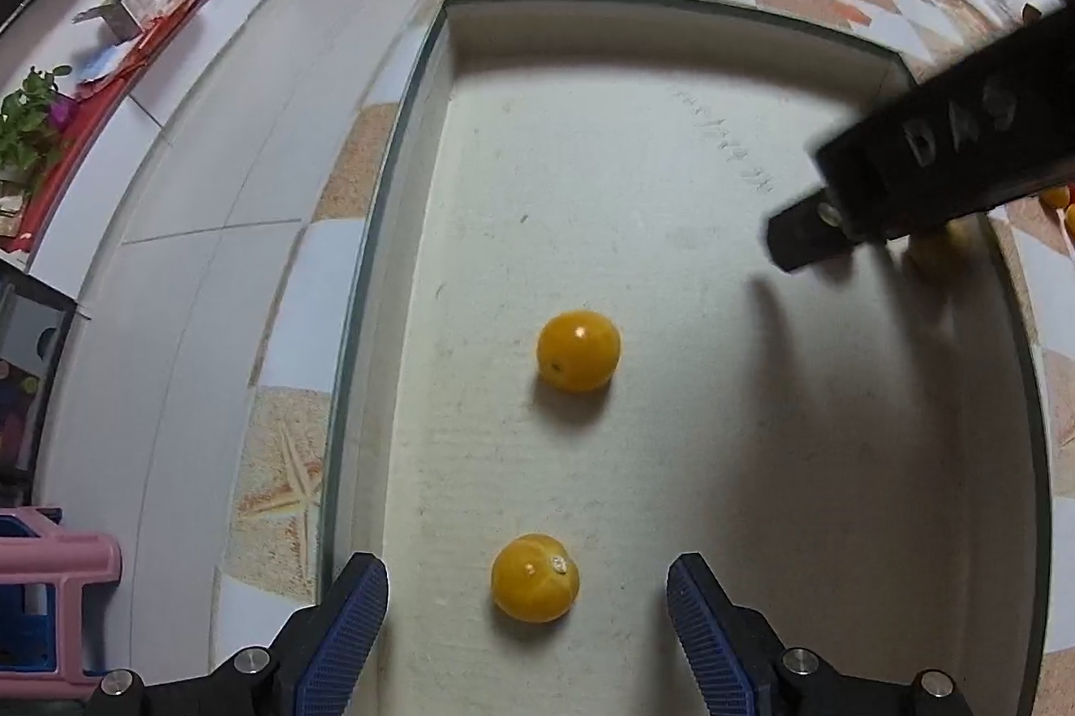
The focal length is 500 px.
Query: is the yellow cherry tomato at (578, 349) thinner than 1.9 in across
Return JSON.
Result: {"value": true}
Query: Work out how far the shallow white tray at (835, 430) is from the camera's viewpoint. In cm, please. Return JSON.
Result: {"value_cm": 13.1}
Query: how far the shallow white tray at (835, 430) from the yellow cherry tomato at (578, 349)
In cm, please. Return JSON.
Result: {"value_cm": 8.3}
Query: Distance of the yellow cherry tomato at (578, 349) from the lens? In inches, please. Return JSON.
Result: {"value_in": 4.9}
